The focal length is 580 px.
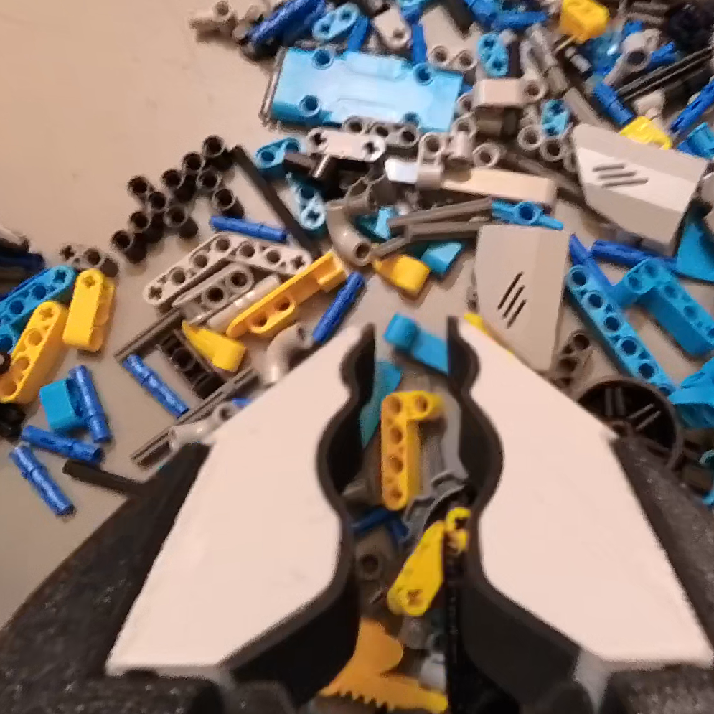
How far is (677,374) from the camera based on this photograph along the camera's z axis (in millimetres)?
158

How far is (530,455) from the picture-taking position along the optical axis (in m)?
0.088

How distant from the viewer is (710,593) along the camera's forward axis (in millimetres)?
64

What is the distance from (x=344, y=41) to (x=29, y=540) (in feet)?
0.601

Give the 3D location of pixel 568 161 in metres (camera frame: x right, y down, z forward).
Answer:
(0.064, -0.057, 0.169)

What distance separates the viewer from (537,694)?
66mm

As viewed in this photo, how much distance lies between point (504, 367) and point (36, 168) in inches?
6.85

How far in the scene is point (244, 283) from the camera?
0.180 metres

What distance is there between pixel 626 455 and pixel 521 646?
0.119 ft

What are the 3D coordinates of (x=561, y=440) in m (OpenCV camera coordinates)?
(0.034, 0.014, 0.090)

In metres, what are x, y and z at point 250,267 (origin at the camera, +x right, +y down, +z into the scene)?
(-0.031, -0.026, 0.182)

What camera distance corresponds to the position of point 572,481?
83 millimetres

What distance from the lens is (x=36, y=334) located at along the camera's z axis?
18.5cm

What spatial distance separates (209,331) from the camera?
0.584ft

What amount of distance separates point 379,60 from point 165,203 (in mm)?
81

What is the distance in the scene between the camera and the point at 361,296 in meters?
0.178
